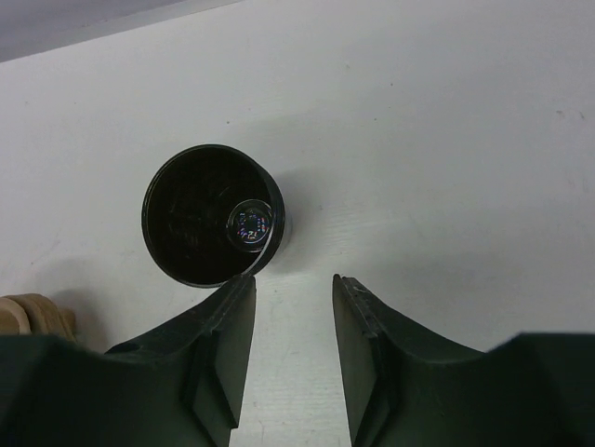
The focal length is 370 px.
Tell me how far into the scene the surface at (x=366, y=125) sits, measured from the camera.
0.326 m
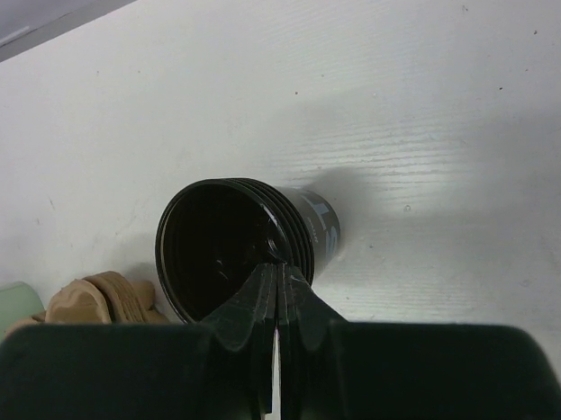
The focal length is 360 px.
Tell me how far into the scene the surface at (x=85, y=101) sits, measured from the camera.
0.389 m
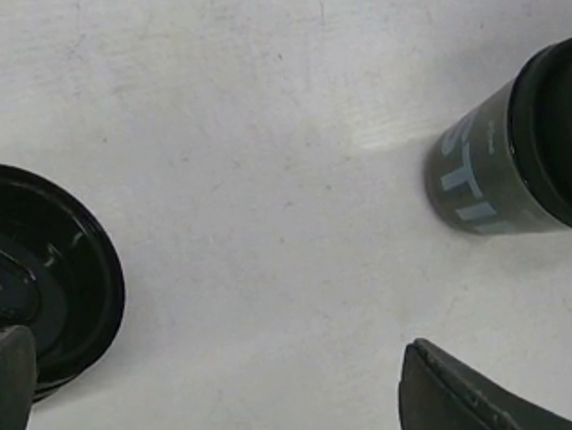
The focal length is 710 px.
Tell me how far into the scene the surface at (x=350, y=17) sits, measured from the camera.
0.407 m
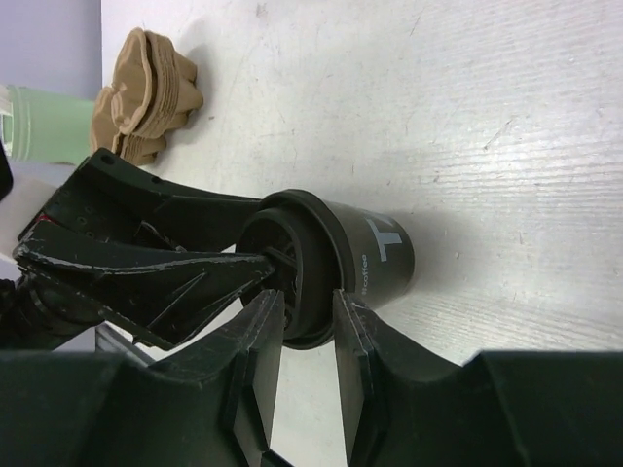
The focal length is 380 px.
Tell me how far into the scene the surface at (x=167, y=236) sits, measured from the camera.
0.259 m
